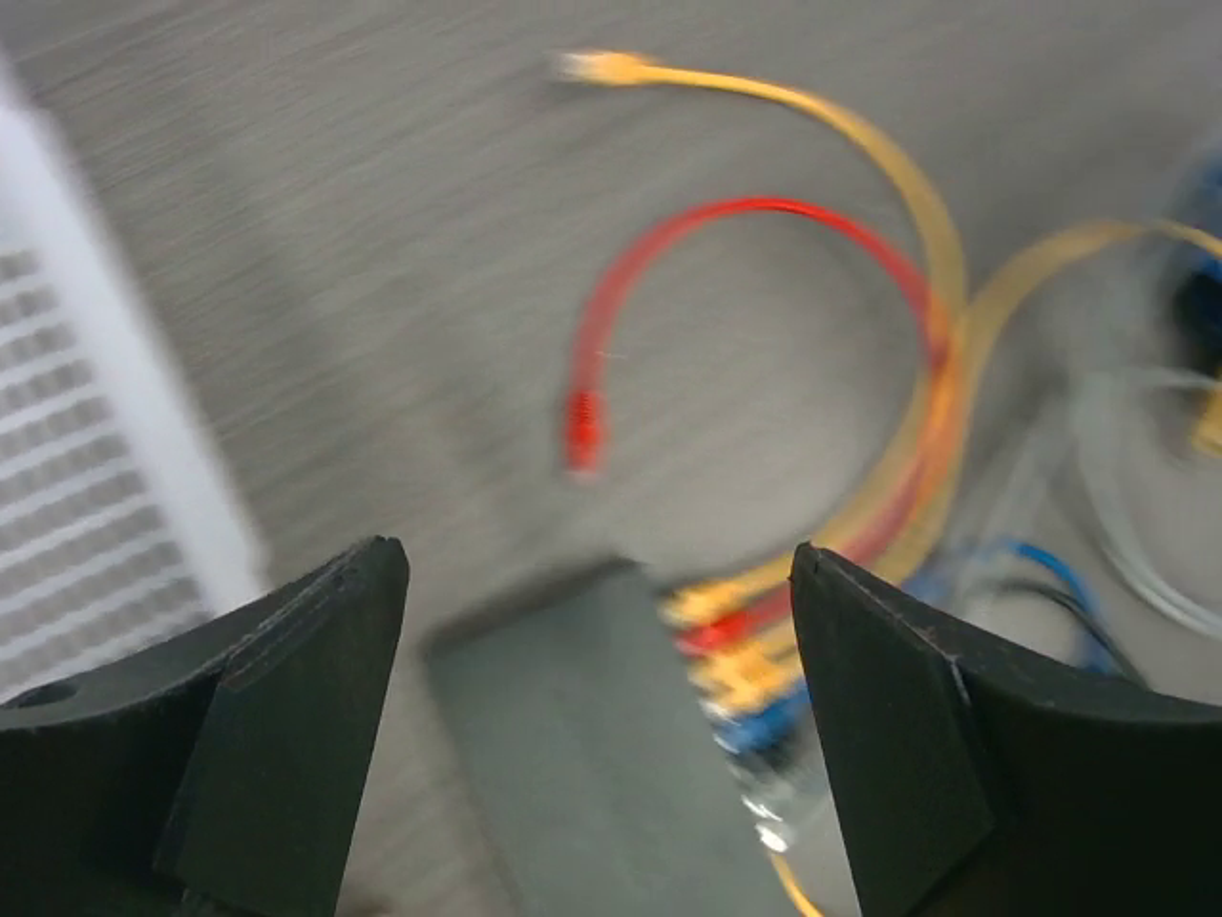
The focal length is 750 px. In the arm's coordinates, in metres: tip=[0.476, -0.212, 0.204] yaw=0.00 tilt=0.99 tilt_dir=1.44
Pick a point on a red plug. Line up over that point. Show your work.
Red plug: at (583, 434)
Going straight down, the gripper lands at: (519, 544)
Offset right in the image ~ 0.028 m
Offset up in the image ~ 0.048 m
Image right, in the arm's axes = (cos(yaw), sin(yaw)) = (cos(0.00), sin(0.00)) = (1.000, 0.000)
Image up, in the arm's axes = (-sin(yaw), cos(yaw)) = (0.000, 1.000)
Move = offset right * image right + offset up * image up = 0.028 * (1.000, 0.000) + 0.048 * (0.000, 1.000) = (0.028, 0.048) m
Goal = tip + move = (0.476, -0.212) + (0.028, 0.048) = (0.504, -0.164) m
Distance to move = sqrt(0.028**2 + 0.048**2) = 0.056 m
Lined up to begin with (within 0.02 m)? 0.056 >= 0.02, so no
